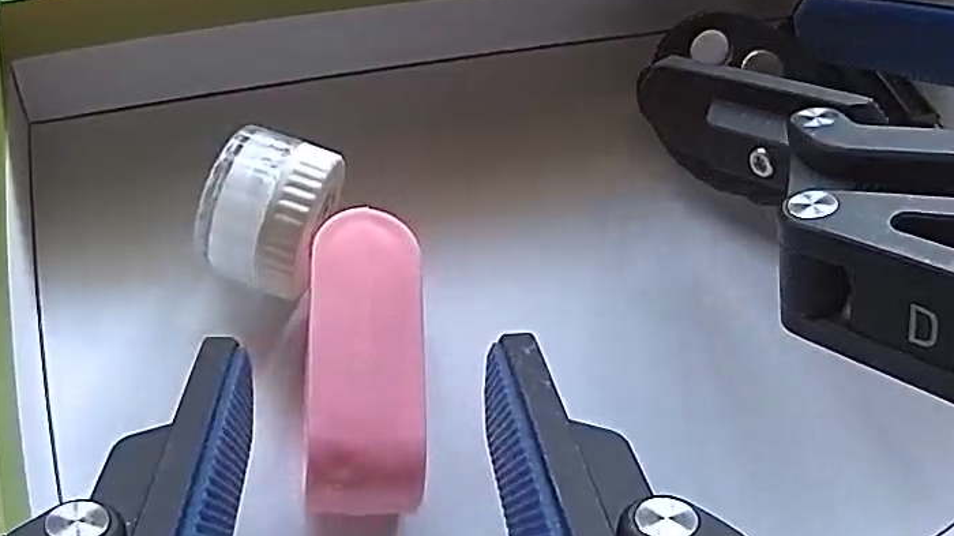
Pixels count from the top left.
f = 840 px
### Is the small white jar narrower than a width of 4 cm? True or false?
true

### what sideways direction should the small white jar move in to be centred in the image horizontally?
right

